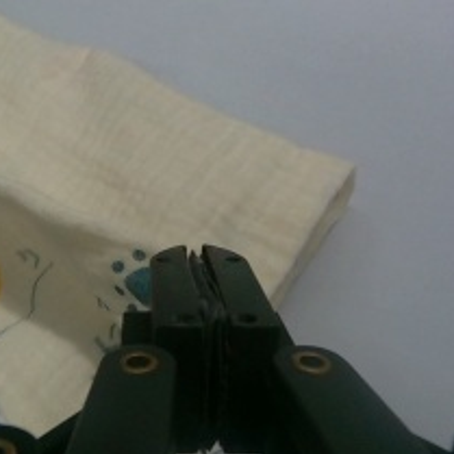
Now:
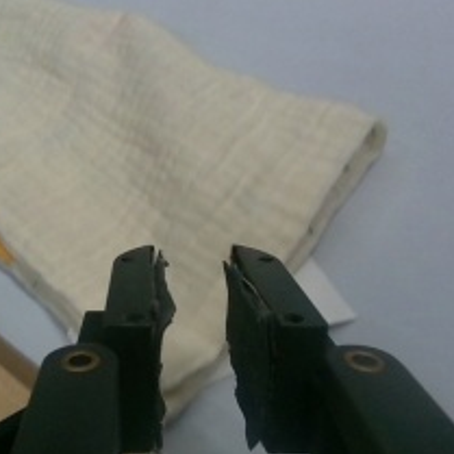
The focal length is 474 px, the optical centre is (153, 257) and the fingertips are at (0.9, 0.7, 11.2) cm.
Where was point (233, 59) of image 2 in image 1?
[206, 90]
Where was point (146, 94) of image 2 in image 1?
[112, 129]
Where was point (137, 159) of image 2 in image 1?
[101, 194]
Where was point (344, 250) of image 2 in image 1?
[313, 308]
